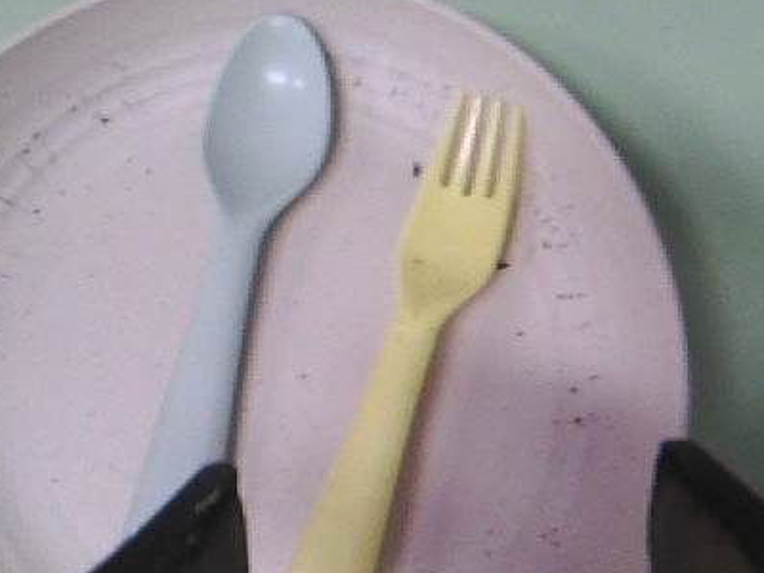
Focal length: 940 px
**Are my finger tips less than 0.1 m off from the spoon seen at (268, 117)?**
No

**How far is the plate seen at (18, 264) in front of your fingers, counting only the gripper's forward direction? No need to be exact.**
It's 13 cm.

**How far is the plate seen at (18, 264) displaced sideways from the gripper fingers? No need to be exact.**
11 cm left.

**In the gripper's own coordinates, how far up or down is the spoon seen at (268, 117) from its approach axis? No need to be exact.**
Shift 2 cm up.

